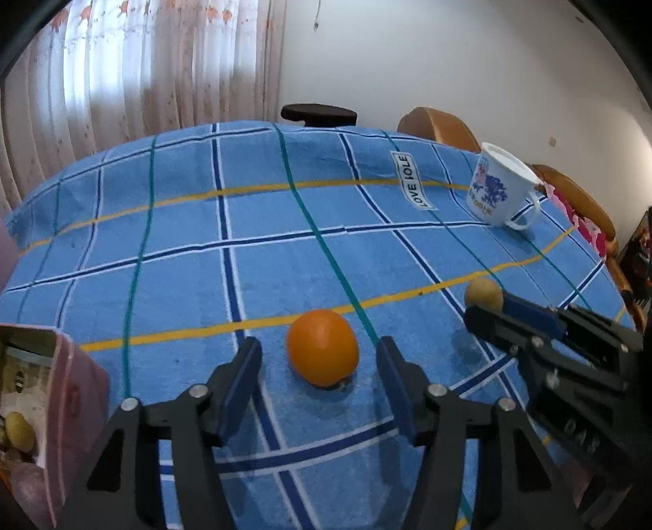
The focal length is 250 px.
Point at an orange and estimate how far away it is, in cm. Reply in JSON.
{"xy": [320, 341], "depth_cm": 11.5}
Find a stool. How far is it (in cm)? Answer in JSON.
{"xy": [316, 115], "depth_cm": 157.6}
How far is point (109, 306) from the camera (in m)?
0.134
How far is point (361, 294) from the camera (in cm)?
17.2
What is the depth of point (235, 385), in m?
0.079
